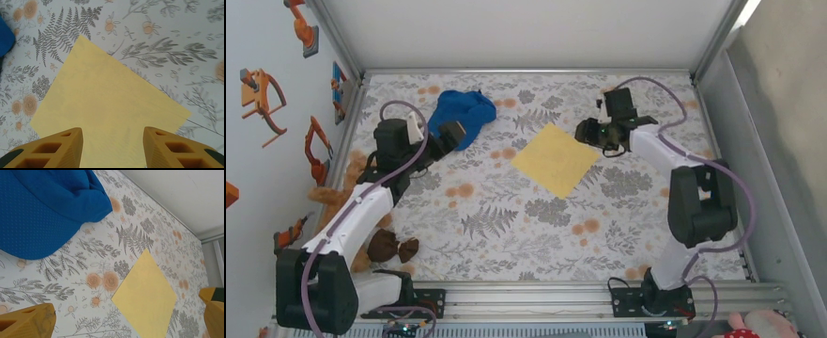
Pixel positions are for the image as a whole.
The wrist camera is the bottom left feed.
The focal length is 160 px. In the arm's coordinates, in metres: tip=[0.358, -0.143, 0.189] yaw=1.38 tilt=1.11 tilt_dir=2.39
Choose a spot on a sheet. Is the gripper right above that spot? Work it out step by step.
Sheet: at (146, 299)
Going straight down, the gripper lands at: (32, 317)
Offset right in the picture ≈ 0.250 m
Offset up in the picture ≈ 0.044 m
Picture right, in the arm's axes = (cos(yaw), sin(yaw)) = (cos(1.38), sin(1.38)) = (0.190, 0.982)
Picture up, in the arm's axes = (-sin(yaw), cos(yaw)) = (-0.982, 0.190)
Move = offset right × picture right + offset up × picture up = 0.250 × (0.190, 0.982) + 0.044 × (-0.982, 0.190) = (0.004, 0.254) m
Goal = tip + move = (0.358, -0.143) + (0.004, 0.254) = (0.362, 0.111) m
Length of the move = √(0.004² + 0.254²) = 0.254 m
Lined up (within 0.02 m)? 0.254 ≥ 0.02, so no
